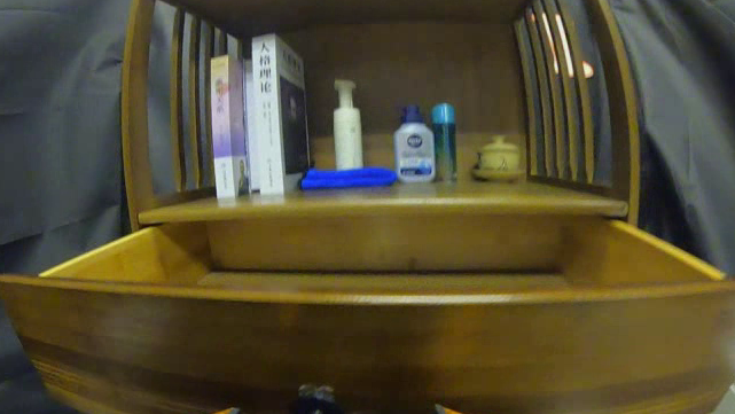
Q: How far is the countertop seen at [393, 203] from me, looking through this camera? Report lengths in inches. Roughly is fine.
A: Roughly 14 inches.
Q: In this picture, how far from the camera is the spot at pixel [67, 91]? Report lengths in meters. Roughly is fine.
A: Roughly 0.74 meters.
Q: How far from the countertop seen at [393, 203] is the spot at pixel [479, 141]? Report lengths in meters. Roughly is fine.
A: Roughly 0.39 meters.
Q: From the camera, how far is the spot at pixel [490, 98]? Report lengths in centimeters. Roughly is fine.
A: Roughly 65 centimeters.
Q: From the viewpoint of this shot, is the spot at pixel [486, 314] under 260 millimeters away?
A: Yes.
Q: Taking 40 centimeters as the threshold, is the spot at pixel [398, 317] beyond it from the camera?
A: No.
